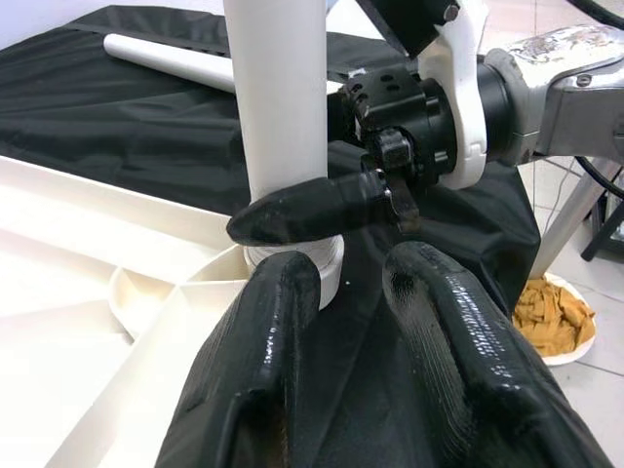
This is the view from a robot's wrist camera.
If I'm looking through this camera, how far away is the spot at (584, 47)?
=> 17.4 centimeters
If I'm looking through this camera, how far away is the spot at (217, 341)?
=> 6.6 centimeters
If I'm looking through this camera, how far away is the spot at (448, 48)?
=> 15.4 centimeters
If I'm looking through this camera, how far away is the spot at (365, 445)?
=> 17.8 centimeters
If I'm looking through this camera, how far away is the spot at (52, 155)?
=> 33.7 centimeters
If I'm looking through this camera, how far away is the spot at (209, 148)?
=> 31.9 centimeters
